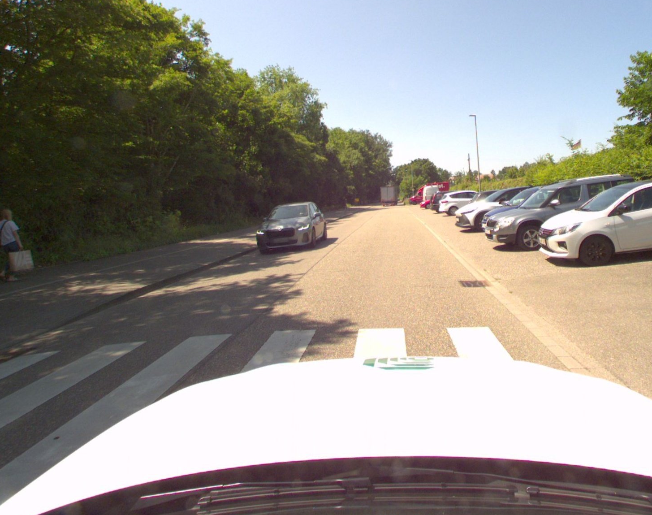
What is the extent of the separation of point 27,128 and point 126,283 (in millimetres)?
7666

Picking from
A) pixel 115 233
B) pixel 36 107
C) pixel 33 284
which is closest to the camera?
pixel 33 284

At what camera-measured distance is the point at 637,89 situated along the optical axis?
1833 cm

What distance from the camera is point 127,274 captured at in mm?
10954

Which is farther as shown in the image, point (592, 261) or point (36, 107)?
point (36, 107)

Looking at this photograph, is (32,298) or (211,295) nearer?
(211,295)

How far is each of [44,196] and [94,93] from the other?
386cm

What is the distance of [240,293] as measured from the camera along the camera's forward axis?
793cm

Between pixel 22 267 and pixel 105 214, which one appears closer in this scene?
pixel 22 267

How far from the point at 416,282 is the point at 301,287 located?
203 cm

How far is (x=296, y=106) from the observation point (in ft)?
187

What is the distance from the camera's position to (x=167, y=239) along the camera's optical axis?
1940cm

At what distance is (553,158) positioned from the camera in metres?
24.1

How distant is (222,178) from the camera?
86.9 ft

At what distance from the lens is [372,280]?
8075 mm

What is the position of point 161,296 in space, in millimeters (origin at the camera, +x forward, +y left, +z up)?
(8866, 2964, -652)

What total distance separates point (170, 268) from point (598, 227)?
988 centimetres

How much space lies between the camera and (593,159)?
16.7 m

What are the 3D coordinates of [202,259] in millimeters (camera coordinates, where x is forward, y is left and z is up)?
(13288, 3424, 10)

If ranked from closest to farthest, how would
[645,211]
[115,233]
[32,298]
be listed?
[645,211], [32,298], [115,233]

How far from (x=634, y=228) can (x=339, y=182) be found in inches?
2368

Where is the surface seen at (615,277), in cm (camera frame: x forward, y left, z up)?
(632, -453, -34)

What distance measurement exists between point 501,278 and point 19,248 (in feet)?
34.6
